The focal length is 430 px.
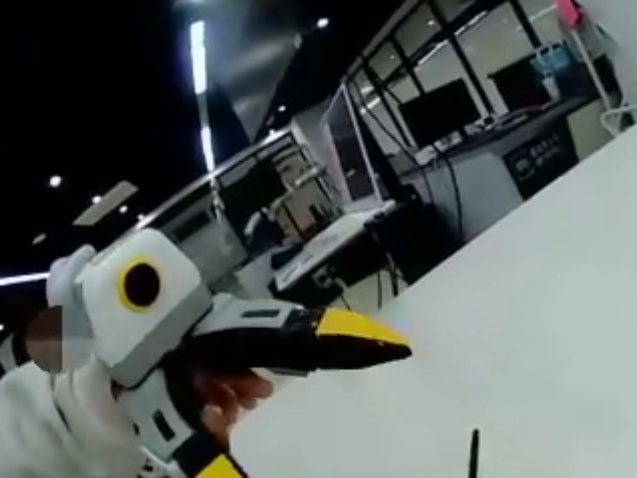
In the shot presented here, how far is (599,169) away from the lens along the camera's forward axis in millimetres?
642

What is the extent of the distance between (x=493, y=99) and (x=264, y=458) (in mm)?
4271

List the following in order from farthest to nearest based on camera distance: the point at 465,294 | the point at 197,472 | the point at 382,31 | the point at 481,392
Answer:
1. the point at 382,31
2. the point at 465,294
3. the point at 481,392
4. the point at 197,472

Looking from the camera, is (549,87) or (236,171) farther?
(236,171)

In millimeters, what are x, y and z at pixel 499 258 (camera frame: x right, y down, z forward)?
(248, 25, 550)

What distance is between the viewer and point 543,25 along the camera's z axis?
9.715ft

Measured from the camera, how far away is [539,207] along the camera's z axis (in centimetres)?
63.8

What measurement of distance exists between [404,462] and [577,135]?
232.3 centimetres

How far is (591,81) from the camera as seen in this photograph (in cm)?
205.4

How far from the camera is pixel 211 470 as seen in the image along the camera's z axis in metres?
0.16

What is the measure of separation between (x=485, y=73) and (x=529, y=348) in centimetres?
423.8

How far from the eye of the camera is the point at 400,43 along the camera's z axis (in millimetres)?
4747

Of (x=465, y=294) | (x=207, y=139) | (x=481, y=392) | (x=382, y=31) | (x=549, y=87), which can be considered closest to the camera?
(x=481, y=392)

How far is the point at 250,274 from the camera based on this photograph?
13.692 feet

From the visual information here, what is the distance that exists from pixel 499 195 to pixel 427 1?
10.050 ft

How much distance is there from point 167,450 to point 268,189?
3.94 m

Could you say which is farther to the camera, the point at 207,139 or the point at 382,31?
the point at 207,139

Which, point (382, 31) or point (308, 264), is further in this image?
point (382, 31)

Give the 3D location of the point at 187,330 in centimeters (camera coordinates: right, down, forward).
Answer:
(-7.8, 4.9, 23.5)

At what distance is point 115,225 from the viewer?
5.56 m

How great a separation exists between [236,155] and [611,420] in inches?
231.84

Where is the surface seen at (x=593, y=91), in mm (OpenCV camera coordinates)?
(1568, -956, 2068)

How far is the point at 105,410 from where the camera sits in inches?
9.40
